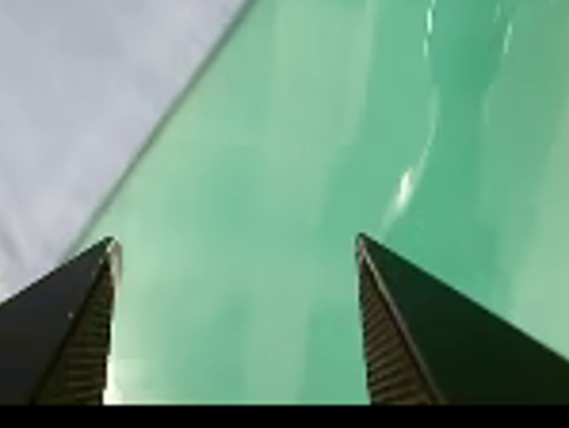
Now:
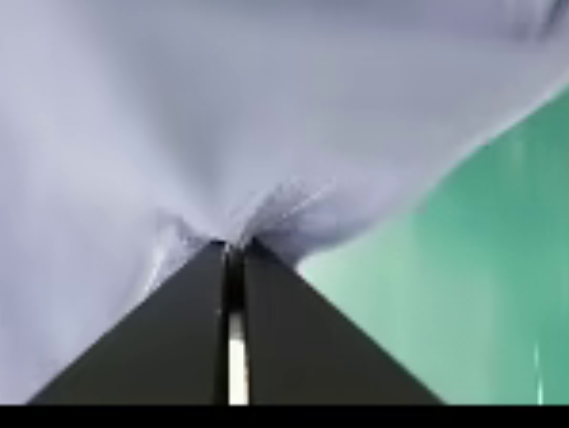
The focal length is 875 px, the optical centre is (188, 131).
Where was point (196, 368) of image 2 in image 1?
on the gripper
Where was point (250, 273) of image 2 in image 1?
on the gripper
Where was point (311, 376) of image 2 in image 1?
on the gripper
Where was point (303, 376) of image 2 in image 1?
on the gripper
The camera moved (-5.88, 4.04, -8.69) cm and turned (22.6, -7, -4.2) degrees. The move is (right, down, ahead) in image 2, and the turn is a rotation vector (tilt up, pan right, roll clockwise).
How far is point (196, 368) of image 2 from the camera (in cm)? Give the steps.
In image 1: it moves with the camera, so can't triangulate
Depth by eye ≈ 11.7 cm
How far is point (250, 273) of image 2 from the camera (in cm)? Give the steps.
In image 1: it moves with the camera, so can't triangulate
Depth by eye ≈ 15.2 cm
